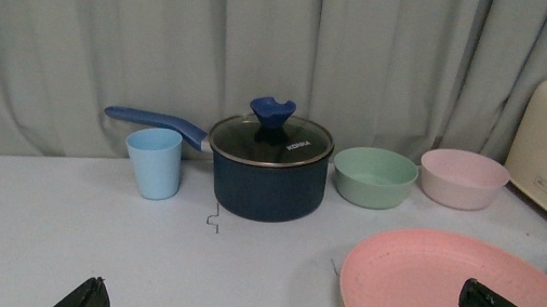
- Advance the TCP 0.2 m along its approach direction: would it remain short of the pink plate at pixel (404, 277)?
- Yes.
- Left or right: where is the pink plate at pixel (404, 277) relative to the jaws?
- Right.
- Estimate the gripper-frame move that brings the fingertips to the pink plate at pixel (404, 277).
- 0.176 m to the right, 0.246 m down, 0.281 m forward.
